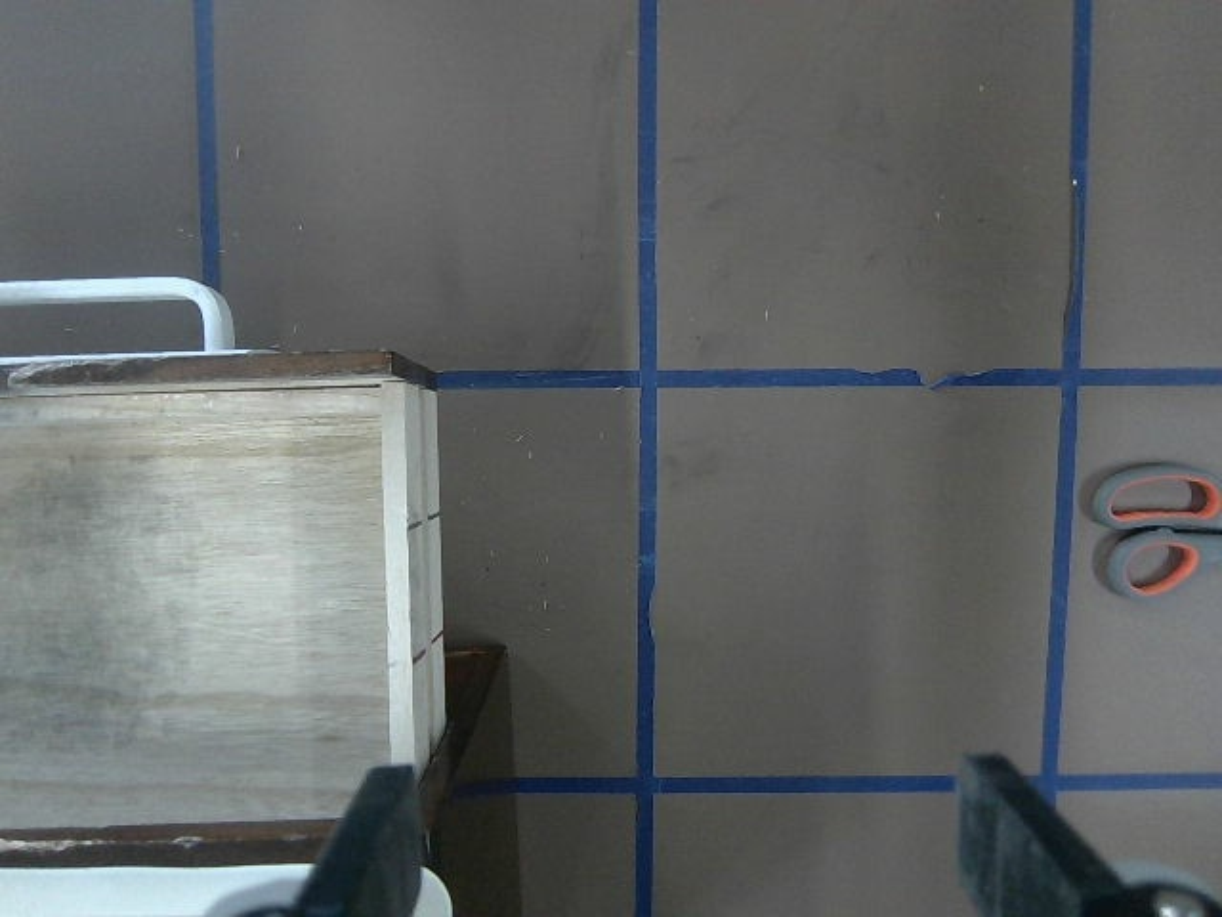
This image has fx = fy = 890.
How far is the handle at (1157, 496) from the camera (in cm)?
51.3
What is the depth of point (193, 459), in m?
0.386
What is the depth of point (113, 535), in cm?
38.7
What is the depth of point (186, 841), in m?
0.307
